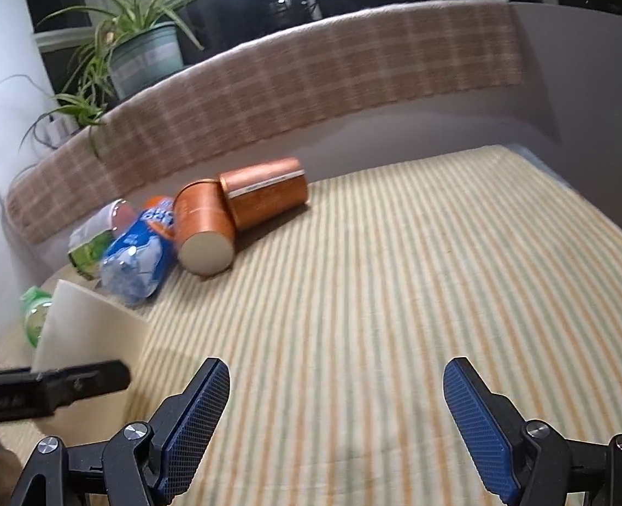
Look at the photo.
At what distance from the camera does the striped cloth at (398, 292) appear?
8.9 inches
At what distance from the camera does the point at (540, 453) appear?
2.1 inches
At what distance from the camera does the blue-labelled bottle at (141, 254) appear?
11.7 inches
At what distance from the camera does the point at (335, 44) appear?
14.0 inches
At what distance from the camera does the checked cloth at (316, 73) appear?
14.9 inches
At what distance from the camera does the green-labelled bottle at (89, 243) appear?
13.7 inches
